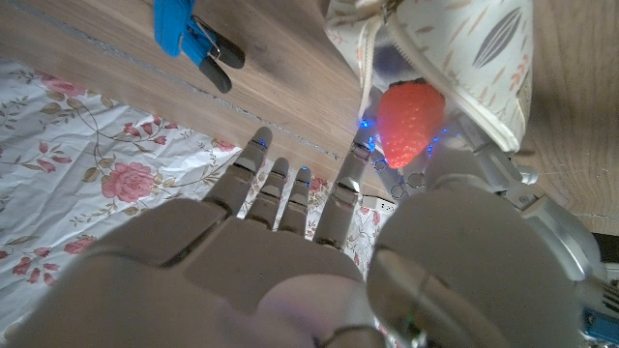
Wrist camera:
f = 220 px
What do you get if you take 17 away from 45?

Taking 17 away from 45 leaves 28.

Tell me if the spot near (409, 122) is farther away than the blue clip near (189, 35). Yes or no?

no

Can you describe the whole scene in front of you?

My grey robotic hands are over a wooden surface, with a red strawberry-shaped object held near an open zippered pouch that has a leaf pattern. A blue clamp with dark tips lies on the wood, and a white cloth with pink flowers is spread out on the left.

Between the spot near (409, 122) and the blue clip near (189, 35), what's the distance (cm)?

16.2 centimeters

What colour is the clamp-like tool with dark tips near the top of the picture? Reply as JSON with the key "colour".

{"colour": "blue"}

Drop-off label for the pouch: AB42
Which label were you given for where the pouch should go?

AB42

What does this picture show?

It shows grey robotic hands with a red strawberry-shaped object beside an open patterned pouch on a wooden surface.

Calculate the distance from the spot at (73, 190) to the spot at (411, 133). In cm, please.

56.8 centimeters

